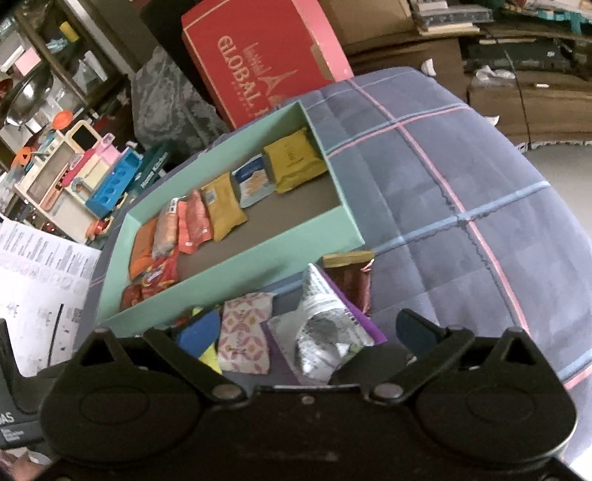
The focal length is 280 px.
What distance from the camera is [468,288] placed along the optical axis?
0.619 feet

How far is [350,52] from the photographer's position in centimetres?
55.5

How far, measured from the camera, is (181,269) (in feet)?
1.180

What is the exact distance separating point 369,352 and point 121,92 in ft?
5.214

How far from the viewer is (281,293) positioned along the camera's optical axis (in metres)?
0.269

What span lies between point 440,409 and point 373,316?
172 millimetres

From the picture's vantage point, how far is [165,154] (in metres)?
0.989

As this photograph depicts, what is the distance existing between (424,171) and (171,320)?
349 mm

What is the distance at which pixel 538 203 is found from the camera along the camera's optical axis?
0.196 meters

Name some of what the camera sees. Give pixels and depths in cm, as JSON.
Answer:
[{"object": "crumpled silver wrapper", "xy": [326, 333], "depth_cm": 18.1}, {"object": "pink patterned packet", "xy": [244, 333], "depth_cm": 24.8}]

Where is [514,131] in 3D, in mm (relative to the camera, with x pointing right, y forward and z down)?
(633, 610, -345)

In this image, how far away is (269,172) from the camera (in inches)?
14.64

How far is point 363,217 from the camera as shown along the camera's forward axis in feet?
0.893

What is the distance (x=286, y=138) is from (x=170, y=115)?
849mm

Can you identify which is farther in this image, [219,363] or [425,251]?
[219,363]

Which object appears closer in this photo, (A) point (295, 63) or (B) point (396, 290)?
(B) point (396, 290)

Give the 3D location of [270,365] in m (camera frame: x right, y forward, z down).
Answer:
(-0.033, 0.230, 0.109)

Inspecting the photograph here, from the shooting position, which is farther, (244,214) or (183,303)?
(244,214)
